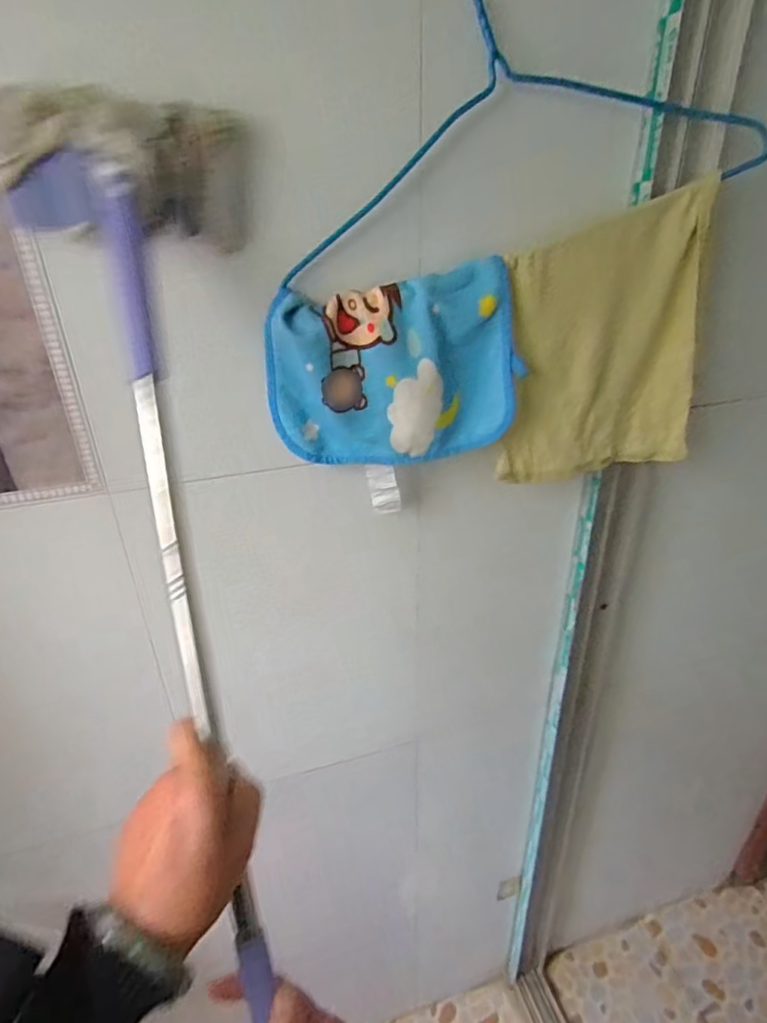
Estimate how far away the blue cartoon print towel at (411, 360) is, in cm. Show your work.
Edges: (265, 367), (525, 367)
True span ≈ 23.2 cm
Span in the image = 525 - 265 = 260 px
Focal length ≈ 580 px
Distance from the camera = focal length × true span / span in the image = 580 × 23.2 / 260 = 51.8 cm
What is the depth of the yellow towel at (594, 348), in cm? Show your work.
Edges: (715, 176), (500, 479)
True span ≈ 35.9 cm
Span in the image = √((715 - 500)² + (479 - 176)²) = 372 px
Distance from the camera = focal length × true span / span in the image = 580 × 35.9 / 372 = 56.0 cm
